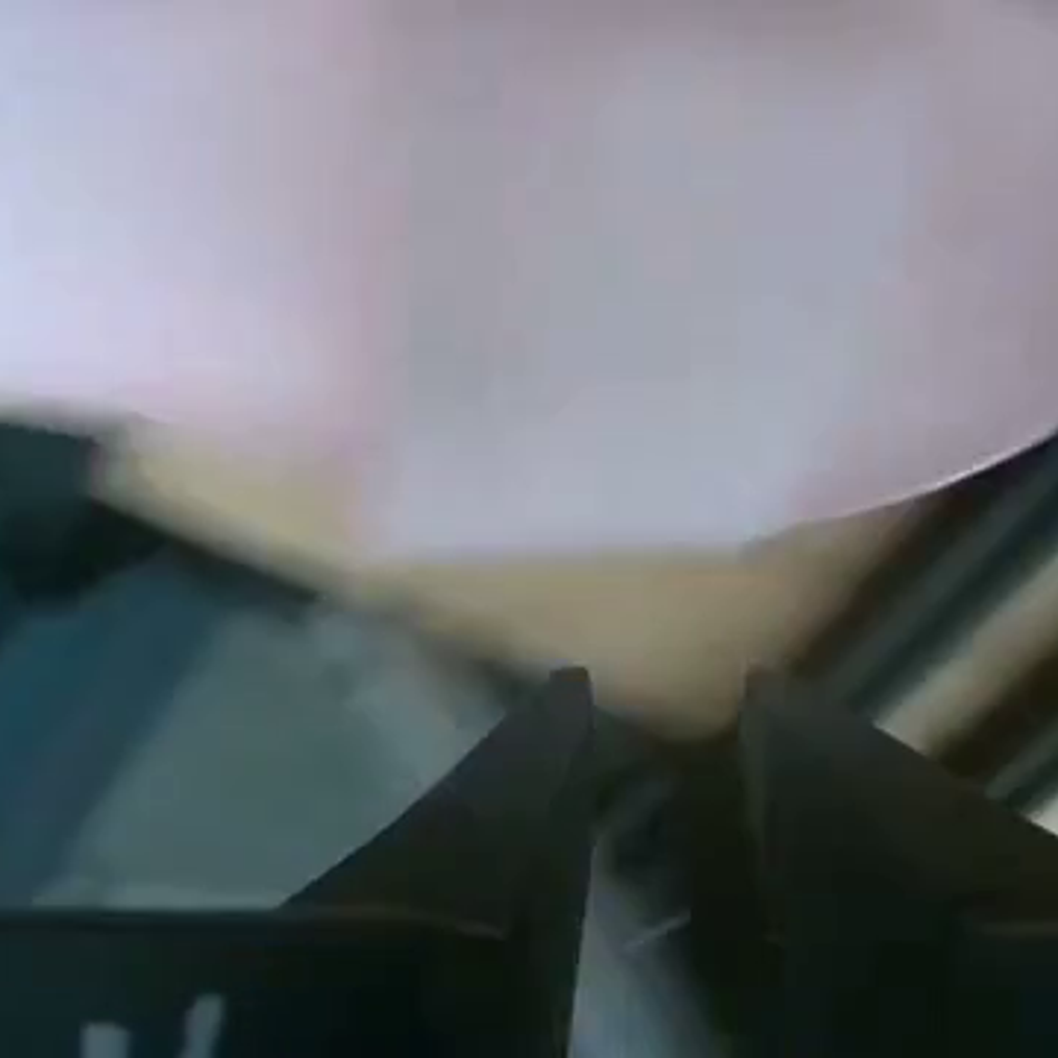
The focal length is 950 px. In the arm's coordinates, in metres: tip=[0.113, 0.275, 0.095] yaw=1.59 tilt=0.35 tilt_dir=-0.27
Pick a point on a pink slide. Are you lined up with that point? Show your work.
Pink slide: at (724, 304)
Where the gripper would land: (694, 402)
Gap right in the picture ≈ 0.004 m
Gap up in the picture ≈ 0.017 m
Picture right, in the arm's axes = (cos(yaw), sin(yaw)) = (cos(1.59), sin(1.59)) = (-0.019, 1.000)
Picture up, in the arm's axes = (-sin(yaw), cos(yaw)) = (-1.000, -0.019)
Move = gap right × picture right + gap up × picture up = 0.004 × (-0.019, 1.000) + 0.017 × (-1.000, -0.019) = (-0.017, 0.004) m
Target = tip + move = (0.113, 0.275) + (-0.017, 0.004) = (0.096, 0.279) m
Distance to move = √((-0.017)² + 0.004²) = 0.017 m
Lined up (within 0.02 m)? 0.017 < 0.02, so yes
